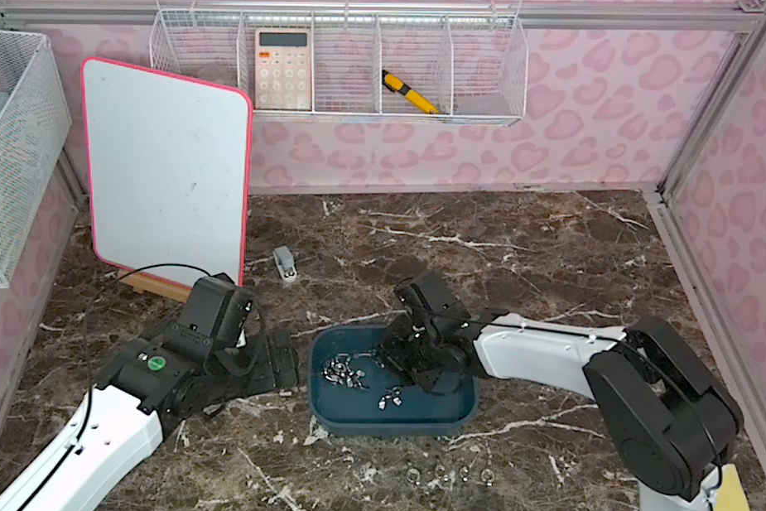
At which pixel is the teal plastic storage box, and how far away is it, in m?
(354, 389), 0.958 m
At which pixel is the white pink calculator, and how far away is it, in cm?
(283, 56), 96.3 cm
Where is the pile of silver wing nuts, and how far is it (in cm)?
(339, 369), 97.0 cm
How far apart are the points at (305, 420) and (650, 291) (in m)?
0.639
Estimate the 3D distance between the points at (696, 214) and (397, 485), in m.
0.802
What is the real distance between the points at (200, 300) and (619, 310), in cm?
75.7
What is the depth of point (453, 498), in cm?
85.7
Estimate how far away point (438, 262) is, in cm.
111.9
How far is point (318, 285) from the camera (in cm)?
108.7
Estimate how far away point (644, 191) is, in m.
1.254
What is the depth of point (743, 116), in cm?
105.9
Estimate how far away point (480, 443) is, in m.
0.904
